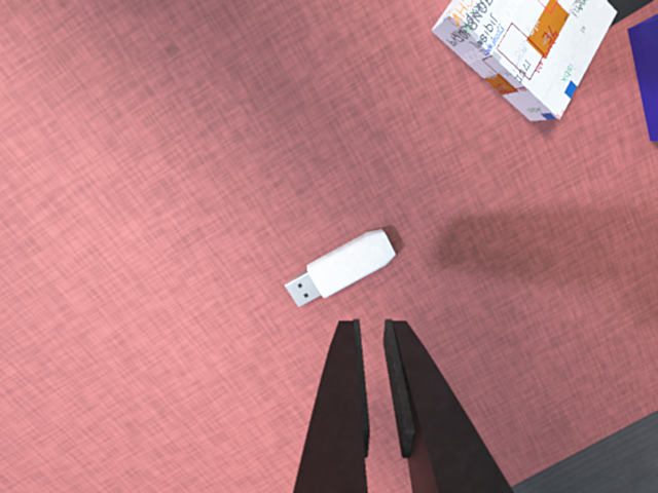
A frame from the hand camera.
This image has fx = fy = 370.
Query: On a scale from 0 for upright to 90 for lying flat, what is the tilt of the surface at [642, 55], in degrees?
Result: 0 deg
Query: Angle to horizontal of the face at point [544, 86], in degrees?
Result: 19 deg
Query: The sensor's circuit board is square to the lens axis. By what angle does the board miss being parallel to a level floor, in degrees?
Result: 17 deg
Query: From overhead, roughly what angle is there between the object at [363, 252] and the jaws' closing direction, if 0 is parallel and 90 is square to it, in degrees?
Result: 28 deg
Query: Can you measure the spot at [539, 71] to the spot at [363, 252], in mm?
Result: 94 mm
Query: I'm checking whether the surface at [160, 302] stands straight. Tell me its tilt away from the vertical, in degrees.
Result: 90 deg
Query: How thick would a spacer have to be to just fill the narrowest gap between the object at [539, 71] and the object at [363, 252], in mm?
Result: 73 mm
